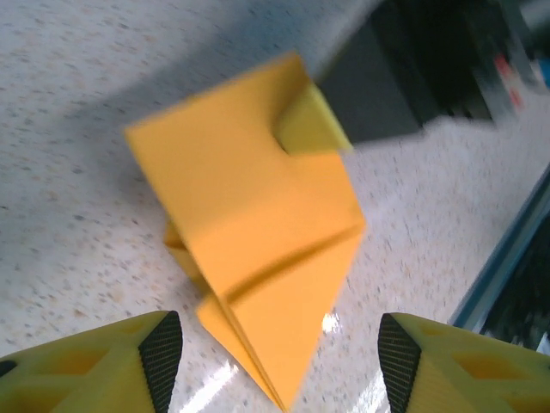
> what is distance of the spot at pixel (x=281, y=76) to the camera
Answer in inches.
7.0 in.
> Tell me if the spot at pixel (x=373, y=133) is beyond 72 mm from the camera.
Yes
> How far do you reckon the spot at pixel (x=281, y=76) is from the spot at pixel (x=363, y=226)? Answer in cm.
roughly 10.0 cm
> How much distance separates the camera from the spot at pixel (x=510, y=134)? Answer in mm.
Its depth is about 411 mm.
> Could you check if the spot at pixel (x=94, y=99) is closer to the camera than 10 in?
Yes
